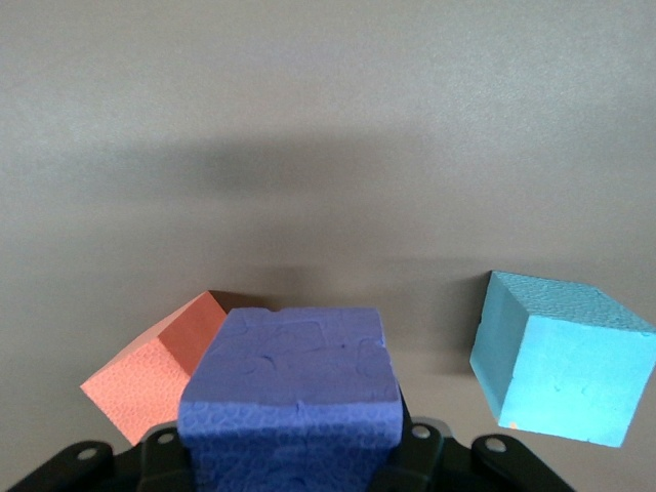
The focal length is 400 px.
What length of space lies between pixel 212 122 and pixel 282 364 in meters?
0.152

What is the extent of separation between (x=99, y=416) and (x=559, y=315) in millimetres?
311

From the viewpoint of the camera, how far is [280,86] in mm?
208

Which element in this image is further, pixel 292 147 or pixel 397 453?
pixel 292 147

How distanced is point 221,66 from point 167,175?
69mm

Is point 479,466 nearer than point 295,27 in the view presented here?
Yes

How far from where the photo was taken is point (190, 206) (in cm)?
23.4

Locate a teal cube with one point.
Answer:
(564, 370)

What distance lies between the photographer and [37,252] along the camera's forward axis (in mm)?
255

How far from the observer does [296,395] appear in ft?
0.341

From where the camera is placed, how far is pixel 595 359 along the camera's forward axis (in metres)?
0.173

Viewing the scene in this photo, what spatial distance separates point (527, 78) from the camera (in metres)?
0.194

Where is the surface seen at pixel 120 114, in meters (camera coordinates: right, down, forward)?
(-0.118, -0.075, 0.222)

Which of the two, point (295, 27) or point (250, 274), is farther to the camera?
point (250, 274)

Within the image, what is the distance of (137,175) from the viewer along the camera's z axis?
0.231m

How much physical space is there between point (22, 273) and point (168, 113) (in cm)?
15.3

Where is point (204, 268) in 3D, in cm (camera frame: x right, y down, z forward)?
(-7.8, 1.3, 24.5)

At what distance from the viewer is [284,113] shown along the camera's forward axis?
0.694 feet
